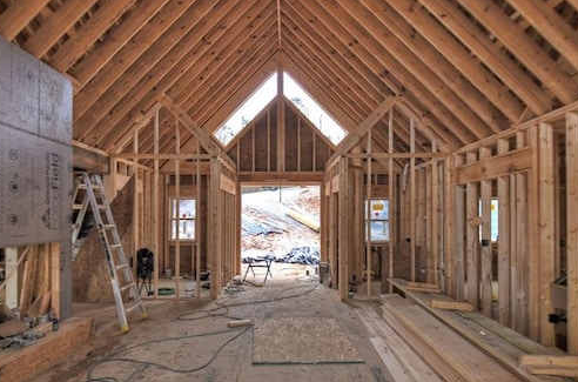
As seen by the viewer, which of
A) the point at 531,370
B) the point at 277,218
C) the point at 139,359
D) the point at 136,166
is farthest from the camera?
the point at 277,218

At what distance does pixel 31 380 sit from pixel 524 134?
628cm

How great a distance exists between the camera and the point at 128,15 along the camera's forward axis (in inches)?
188

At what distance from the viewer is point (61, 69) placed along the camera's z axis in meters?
4.36

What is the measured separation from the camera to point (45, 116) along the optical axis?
4064 millimetres

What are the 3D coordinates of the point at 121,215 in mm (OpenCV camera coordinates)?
(-3386, 503, 6879)

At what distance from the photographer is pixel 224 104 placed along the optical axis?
346 inches

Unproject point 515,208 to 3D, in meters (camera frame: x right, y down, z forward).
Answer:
(2.97, 0.24, 4.74)

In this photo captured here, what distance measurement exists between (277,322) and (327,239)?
4934mm

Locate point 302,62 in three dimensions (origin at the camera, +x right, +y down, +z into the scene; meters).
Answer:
(0.30, -3.03, 8.50)

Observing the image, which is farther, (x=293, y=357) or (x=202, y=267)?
(x=202, y=267)

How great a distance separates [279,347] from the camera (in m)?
4.32

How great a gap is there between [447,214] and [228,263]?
4.99 m

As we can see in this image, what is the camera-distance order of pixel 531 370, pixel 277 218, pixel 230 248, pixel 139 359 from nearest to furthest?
pixel 531 370
pixel 139 359
pixel 230 248
pixel 277 218

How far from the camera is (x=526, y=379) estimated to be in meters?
3.09

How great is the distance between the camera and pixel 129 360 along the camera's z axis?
12.7 feet

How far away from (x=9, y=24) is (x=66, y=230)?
7.82ft

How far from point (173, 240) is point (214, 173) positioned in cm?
341

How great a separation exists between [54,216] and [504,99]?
19.1 feet

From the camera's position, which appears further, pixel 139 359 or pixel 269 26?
pixel 269 26

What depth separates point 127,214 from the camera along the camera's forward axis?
688 centimetres

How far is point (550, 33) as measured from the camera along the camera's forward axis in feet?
11.5

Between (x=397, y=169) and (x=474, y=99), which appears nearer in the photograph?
(x=474, y=99)
